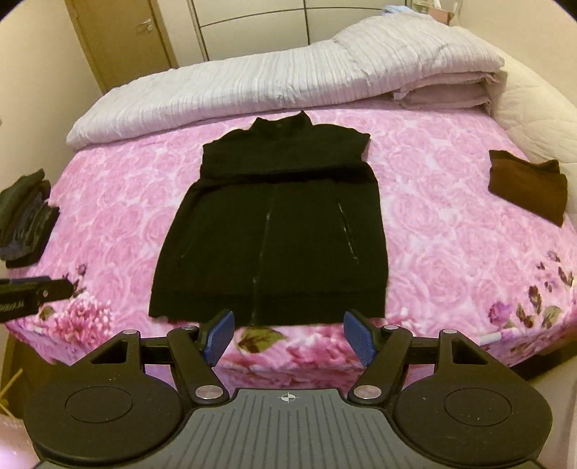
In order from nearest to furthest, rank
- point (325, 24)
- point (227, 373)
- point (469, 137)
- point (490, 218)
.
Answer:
1. point (227, 373)
2. point (490, 218)
3. point (469, 137)
4. point (325, 24)

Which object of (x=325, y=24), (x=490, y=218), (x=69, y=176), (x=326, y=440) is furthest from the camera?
(x=325, y=24)

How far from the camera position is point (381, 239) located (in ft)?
1.722

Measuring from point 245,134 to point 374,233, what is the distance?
53.4cm

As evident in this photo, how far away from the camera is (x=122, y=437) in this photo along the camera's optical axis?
36 mm

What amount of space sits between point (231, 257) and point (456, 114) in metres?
0.970

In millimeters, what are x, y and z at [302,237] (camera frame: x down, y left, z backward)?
(-26, -27, -553)

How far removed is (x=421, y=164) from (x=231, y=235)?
54.9 cm

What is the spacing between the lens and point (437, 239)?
0.522 m

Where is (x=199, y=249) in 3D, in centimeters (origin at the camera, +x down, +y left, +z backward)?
(0.0, 19.8, -56.7)

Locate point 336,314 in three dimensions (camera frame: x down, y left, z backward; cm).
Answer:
(11.2, -8.1, -45.3)

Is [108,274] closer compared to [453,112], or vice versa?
[108,274]

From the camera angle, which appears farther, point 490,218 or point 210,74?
point 210,74

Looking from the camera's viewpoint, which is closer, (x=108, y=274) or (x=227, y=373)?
(x=227, y=373)

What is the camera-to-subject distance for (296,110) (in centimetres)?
88.7

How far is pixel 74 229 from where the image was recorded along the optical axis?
2.283 ft

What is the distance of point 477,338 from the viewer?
1.264ft

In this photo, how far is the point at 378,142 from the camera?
0.741 m

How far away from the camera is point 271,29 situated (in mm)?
1659

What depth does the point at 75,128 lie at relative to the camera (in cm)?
94.6

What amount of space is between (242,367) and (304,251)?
0.252 m

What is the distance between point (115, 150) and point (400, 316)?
4.055 ft

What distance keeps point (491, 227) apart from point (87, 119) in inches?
66.38
